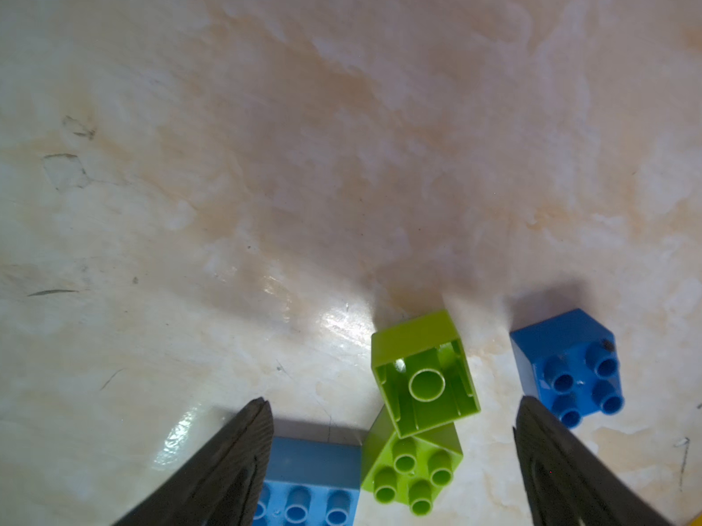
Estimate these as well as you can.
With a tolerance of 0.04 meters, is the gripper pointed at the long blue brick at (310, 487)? No
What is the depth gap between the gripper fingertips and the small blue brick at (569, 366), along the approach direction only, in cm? About 1.8 centimeters
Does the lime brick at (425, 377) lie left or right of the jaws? Right
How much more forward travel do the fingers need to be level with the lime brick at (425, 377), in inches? About 0.7 inches
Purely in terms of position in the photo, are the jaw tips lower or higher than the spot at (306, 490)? Higher
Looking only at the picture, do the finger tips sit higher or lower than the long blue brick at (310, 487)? Higher
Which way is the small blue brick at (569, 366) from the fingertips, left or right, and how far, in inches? Right: 2.6 inches
